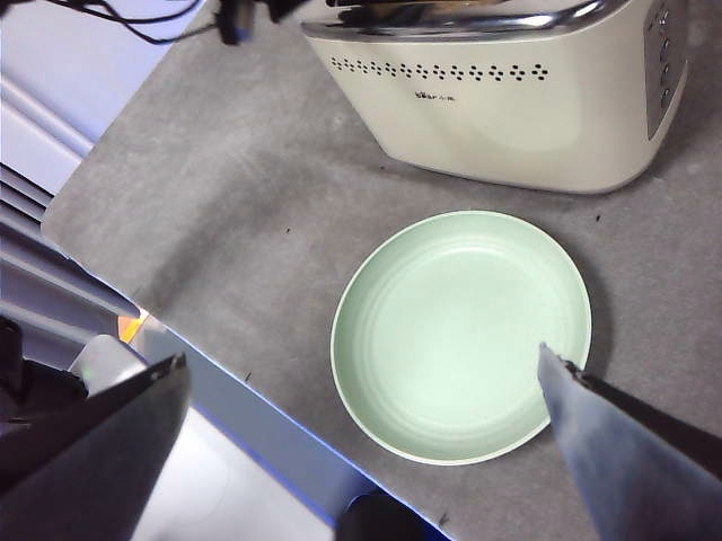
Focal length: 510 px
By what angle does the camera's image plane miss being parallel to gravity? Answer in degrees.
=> 51
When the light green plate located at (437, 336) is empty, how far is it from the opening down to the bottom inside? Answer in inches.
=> 1
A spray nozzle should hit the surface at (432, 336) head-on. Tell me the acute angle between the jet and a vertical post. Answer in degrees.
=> 4
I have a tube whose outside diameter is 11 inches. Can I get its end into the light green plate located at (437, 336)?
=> No.
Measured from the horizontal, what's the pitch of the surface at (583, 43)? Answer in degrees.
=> 89
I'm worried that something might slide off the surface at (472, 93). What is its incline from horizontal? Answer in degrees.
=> 89
